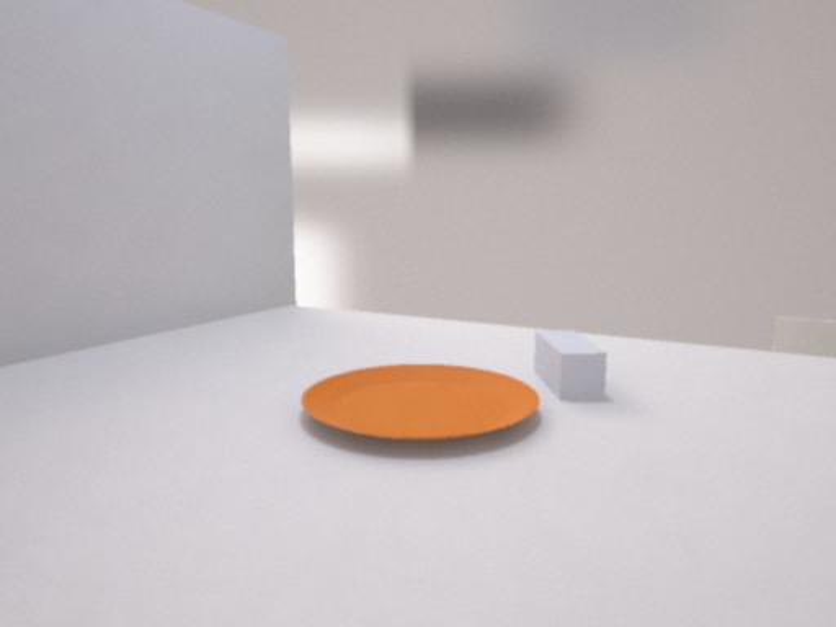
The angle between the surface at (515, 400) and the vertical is 66 degrees.
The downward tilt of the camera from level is 10 degrees.
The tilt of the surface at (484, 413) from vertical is 90 degrees.
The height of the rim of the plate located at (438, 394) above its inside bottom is 1.0 centimeters.
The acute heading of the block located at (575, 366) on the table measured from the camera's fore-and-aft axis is 3 degrees.
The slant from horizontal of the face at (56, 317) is 90 degrees.
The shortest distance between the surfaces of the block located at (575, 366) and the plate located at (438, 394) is 2.5 centimeters.
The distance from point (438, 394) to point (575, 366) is 11.4 centimeters.
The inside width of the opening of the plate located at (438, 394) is 17.6 centimeters.
